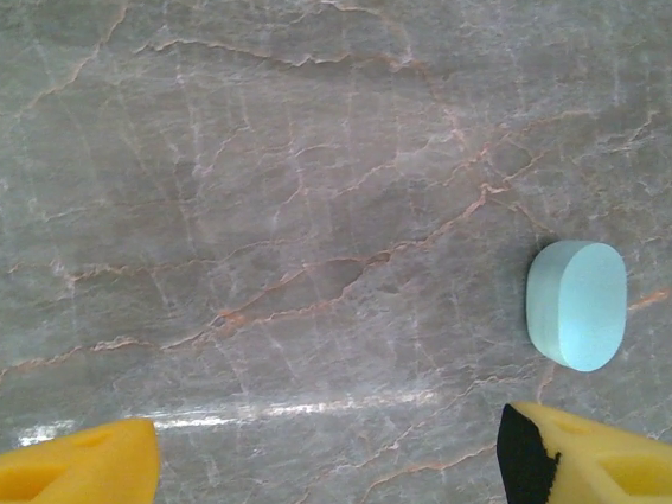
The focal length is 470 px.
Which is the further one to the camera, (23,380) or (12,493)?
(23,380)

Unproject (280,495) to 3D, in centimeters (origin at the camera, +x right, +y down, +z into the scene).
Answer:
(-2.4, 10.3, 19.5)

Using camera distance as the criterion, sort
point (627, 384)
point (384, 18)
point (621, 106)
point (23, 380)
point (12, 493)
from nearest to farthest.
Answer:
1. point (12, 493)
2. point (23, 380)
3. point (384, 18)
4. point (621, 106)
5. point (627, 384)

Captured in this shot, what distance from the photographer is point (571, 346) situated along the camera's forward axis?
21.0 centimetres

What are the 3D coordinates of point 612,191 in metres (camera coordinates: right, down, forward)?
(0.139, -0.030, 0.238)

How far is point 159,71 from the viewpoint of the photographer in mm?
158

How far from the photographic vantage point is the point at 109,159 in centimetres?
15.6

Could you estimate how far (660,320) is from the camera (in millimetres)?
264

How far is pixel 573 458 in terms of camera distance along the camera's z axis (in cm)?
6.6

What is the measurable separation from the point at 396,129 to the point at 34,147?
13.2cm

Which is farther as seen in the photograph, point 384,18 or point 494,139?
point 494,139

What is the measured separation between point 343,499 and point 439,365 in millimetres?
74

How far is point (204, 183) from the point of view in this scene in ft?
0.551

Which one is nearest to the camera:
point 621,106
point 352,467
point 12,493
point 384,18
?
point 12,493

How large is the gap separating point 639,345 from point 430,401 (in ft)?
0.436

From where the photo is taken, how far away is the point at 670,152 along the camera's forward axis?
0.817ft

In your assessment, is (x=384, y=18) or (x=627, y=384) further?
(x=627, y=384)

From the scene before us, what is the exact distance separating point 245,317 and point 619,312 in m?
0.170

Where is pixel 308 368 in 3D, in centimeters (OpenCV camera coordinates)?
(-1.1, 4.8, 19.2)

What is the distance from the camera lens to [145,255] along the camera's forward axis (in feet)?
0.538

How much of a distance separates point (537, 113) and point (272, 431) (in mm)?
183

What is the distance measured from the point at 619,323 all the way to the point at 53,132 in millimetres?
245

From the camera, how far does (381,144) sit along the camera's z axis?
19.0cm
